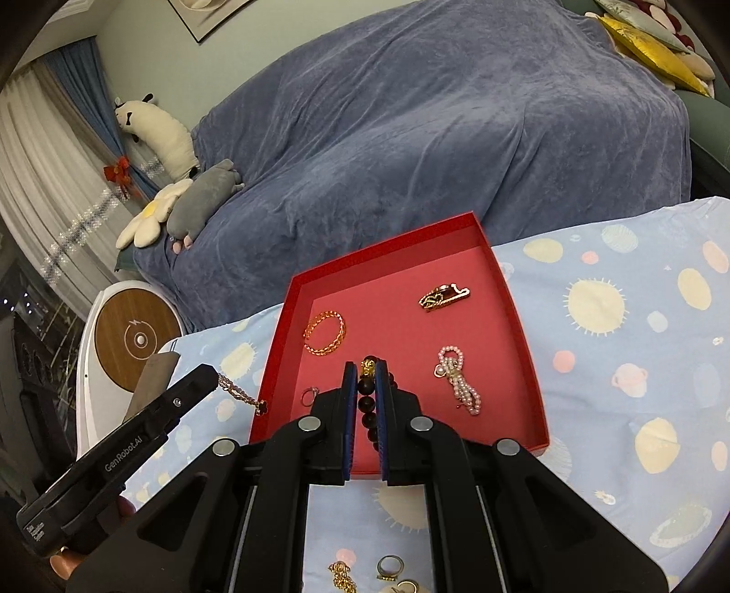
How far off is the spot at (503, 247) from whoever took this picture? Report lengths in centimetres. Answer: 29.9 centimetres
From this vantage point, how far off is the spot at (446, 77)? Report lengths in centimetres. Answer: 73.1 centimetres
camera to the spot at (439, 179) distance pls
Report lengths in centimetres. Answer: 62.9 centimetres
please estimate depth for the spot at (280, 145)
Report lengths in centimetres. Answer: 102.7 centimetres
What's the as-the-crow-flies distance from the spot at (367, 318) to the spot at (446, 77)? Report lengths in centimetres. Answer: 93.5 centimetres
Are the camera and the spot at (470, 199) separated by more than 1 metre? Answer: no
